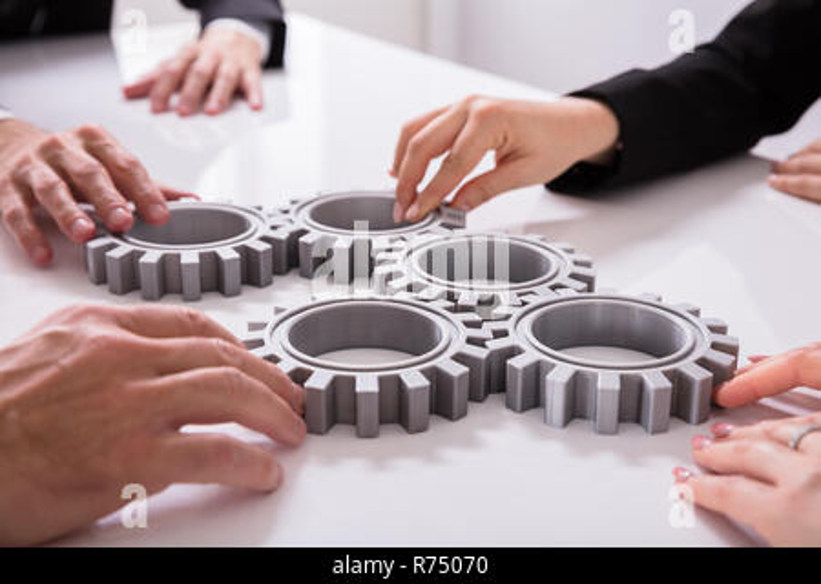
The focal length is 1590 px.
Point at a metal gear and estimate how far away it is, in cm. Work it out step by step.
Location: (610, 382)
Opposite edges: (489, 356), (736, 364)
Apparent size = sqrt((736 - 489)^2 + (364 - 356)^2) = 247 px
Actual size ≈ 12.8 cm
Distance = focal length * actual size / apparent size = 1590 * 12.8 / 247 = 82.4 cm
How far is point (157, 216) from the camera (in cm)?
98.4
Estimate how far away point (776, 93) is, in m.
1.16
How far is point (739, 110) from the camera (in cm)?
114.6
